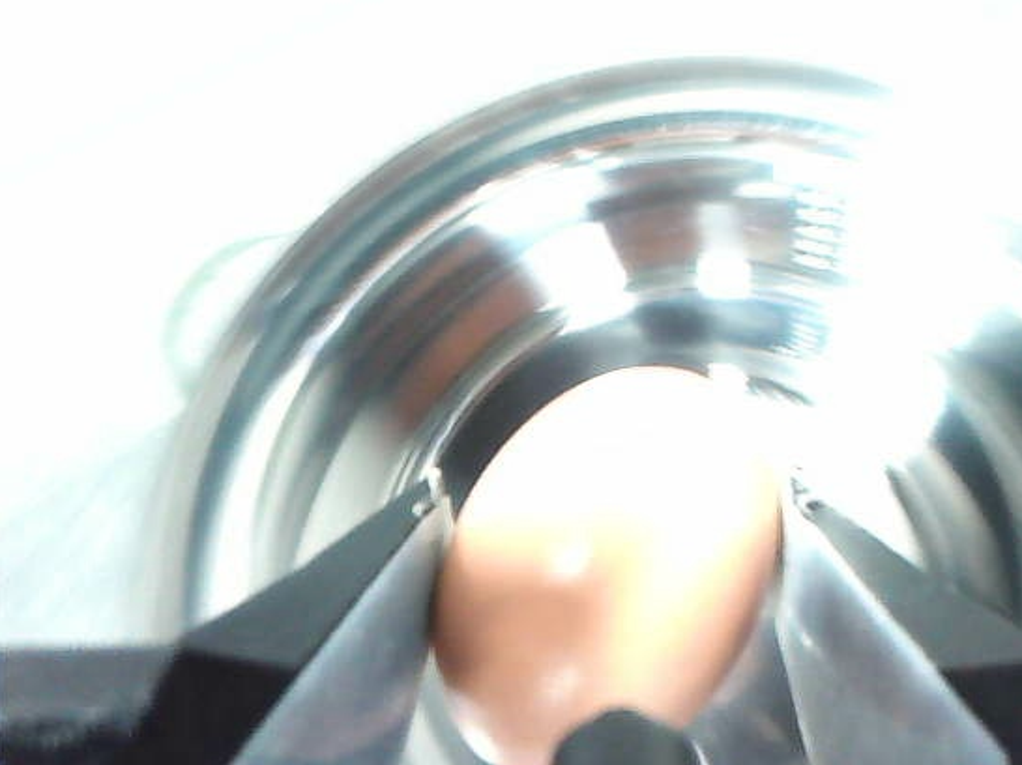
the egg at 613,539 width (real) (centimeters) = 4.1
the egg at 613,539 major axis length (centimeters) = 5.8
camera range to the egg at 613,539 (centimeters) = 10.3
